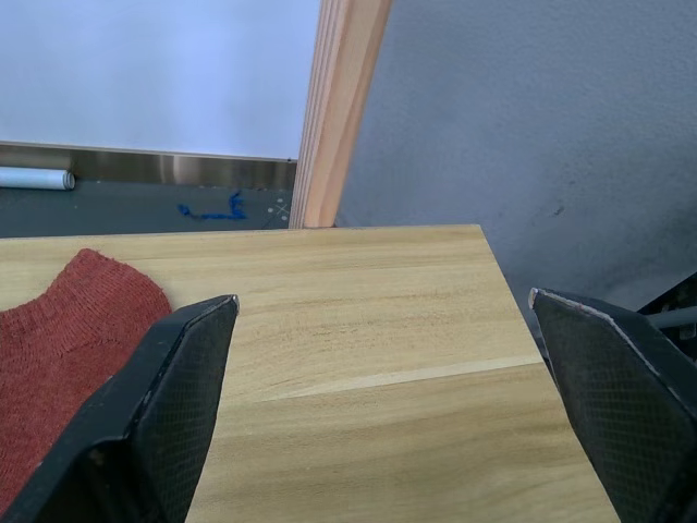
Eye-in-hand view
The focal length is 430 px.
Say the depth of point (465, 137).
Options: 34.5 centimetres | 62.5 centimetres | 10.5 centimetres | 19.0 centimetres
62.5 centimetres
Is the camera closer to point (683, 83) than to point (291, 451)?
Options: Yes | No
No
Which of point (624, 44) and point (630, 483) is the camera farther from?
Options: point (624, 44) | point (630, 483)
point (624, 44)
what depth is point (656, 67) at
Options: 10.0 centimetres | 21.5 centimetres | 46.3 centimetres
46.3 centimetres
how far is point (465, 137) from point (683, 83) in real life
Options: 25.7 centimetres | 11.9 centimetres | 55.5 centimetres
25.7 centimetres
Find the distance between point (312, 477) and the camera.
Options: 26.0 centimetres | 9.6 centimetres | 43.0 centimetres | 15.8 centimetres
15.8 centimetres
